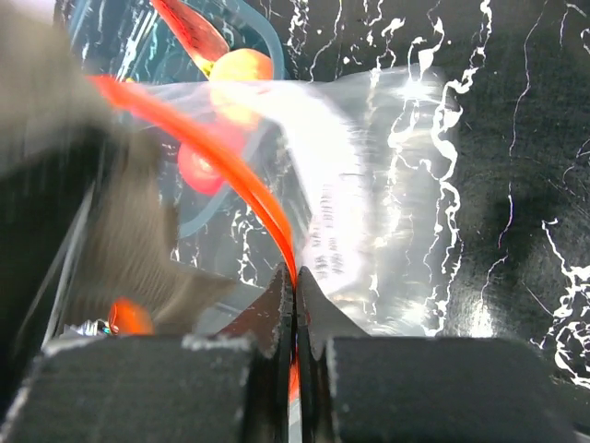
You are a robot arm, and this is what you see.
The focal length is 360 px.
Is the spot at (430,356) nearer the camera than the spot at (526,227) is?

Yes

Depth reading at the spot at (392,81) in inches? Answer in a sentence.

The spot at (392,81) sits 13.6 in from the camera.

ok so the spot at (502,191) and the spot at (375,292), which one is further away from the camera in this shot
Answer in a sentence.

Between the spot at (375,292) and the spot at (502,191), the one that lies farther from the camera is the spot at (375,292).

I want to know how far the spot at (375,292) is from the spot at (86,105). Measure in inches. Reply in plain English.

Straight-line distance, the spot at (375,292) to the spot at (86,105): 12.0 in.

In this image, is the spot at (86,105) over 8.1 in away from the camera?

No

what depth is the spot at (3,216) at
Measure in inches. Answer in a sentence.

In this image, the depth of the spot at (3,216) is roughly 3.3 in.

What is the true 3D distance from the spot at (502,191) to the spot at (3,216) in inches? Answer in a sentence.

Taking depth into account, the spot at (502,191) and the spot at (3,216) are 12.7 in apart.

